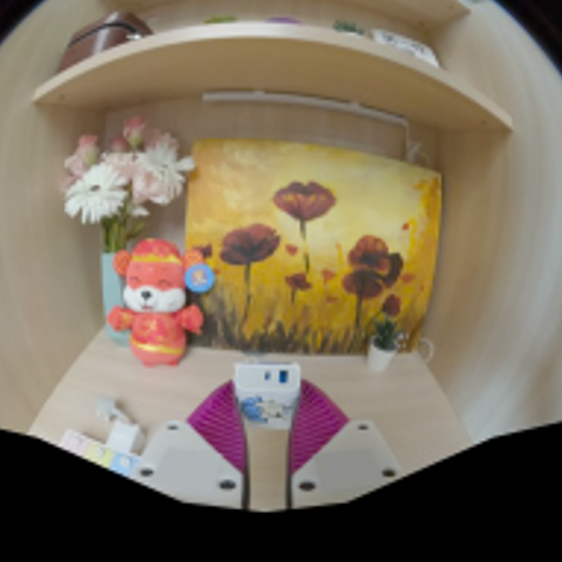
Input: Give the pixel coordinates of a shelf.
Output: (260, 75)
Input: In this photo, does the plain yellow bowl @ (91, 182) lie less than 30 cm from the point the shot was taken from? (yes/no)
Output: This image doesn't seem to have a plain yellow bowl in it.
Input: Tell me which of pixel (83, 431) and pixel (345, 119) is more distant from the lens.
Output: Of pixel (83, 431) and pixel (345, 119), the more remote from the camera is pixel (345, 119).
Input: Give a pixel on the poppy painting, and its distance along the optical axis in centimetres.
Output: (319, 254), 50.4 cm
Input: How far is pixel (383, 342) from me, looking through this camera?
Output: From where the picture was taken, pixel (383, 342) is about 51.4 cm away.
